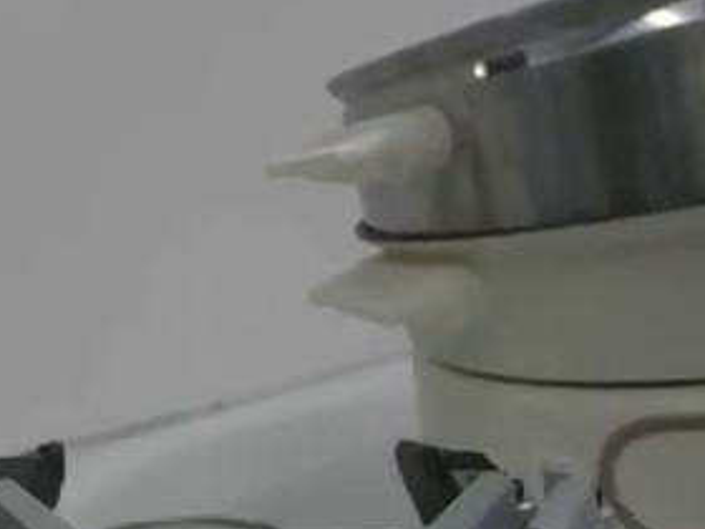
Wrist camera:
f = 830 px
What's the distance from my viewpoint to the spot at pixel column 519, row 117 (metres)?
Its depth is about 0.29 m.

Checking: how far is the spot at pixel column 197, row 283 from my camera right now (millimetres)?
The depth is 672 mm.

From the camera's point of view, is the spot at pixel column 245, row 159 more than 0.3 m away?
yes

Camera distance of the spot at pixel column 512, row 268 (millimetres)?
313 mm.

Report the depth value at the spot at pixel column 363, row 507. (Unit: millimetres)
Estimated at 464 mm.

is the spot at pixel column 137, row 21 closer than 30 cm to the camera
no

